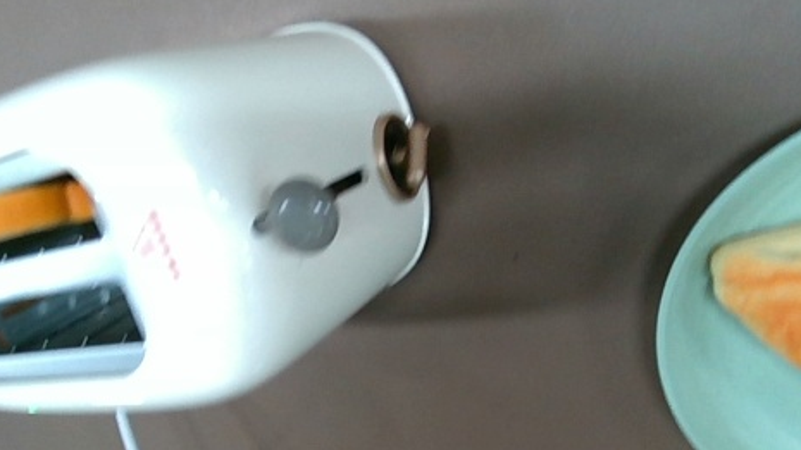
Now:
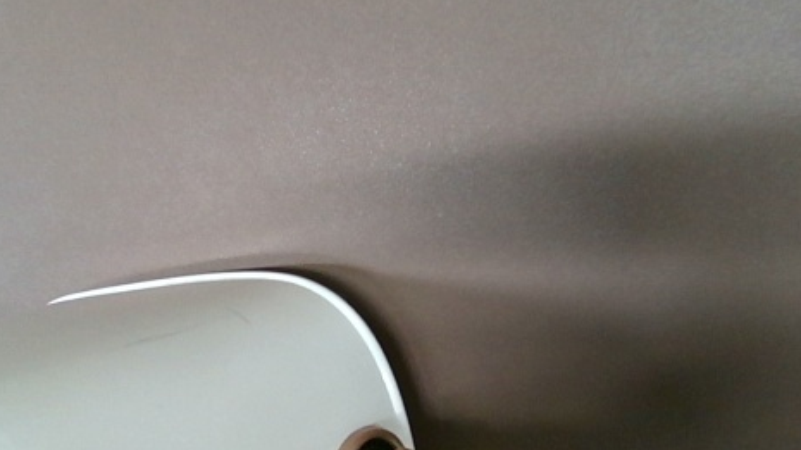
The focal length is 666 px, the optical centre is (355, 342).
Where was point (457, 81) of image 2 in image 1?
out of view
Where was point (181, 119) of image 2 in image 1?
out of view
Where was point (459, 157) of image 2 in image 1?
out of view
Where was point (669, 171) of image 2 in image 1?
out of view
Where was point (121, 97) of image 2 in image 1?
out of view
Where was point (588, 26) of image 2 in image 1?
out of view
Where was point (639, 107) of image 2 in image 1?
out of view
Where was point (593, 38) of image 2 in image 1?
out of view
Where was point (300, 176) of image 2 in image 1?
out of view
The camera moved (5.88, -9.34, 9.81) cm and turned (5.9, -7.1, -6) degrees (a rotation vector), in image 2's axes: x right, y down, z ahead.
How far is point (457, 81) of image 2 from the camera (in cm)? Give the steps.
Match in image 1: out of view, so can't triangulate
Estimated depth ≈ 19.4 cm
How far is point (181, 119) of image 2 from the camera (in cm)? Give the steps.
Match in image 1: out of view, so can't triangulate
Estimated depth ≈ 26.5 cm
